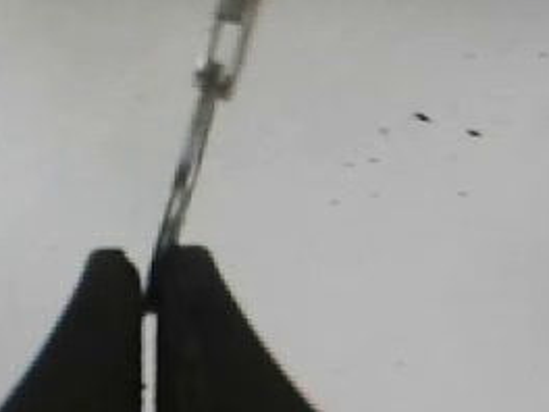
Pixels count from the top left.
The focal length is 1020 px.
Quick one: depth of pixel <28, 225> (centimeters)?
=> 21.1 cm
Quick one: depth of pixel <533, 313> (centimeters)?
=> 19.3 cm
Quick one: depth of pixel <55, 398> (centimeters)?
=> 8.7 cm
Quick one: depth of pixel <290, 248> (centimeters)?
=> 20.1 cm
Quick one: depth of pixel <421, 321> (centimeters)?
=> 19.7 cm
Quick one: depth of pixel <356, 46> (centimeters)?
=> 19.6 cm
